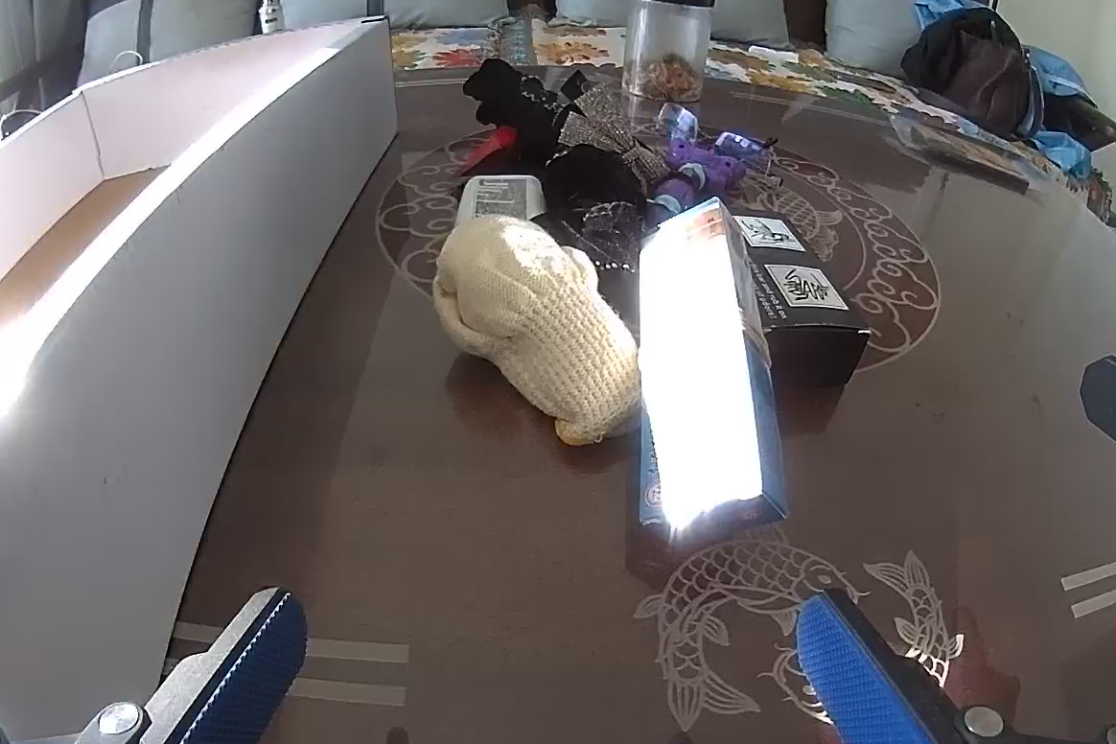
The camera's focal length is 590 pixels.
[request] Is the cream knitted hat narrow enough for the fingers, given they open to 0.1m? (yes/no)
[reply] Yes.
[request] the spot where the cream knitted hat at [515, 297] is: what camera-relative move (left/right, up/down, forward/back) gets the black box at [813, 333] there? Answer in meters. A rough figure will do. Use signs: + is left and down and forward.
[reply] (0.12, -0.01, -0.01)
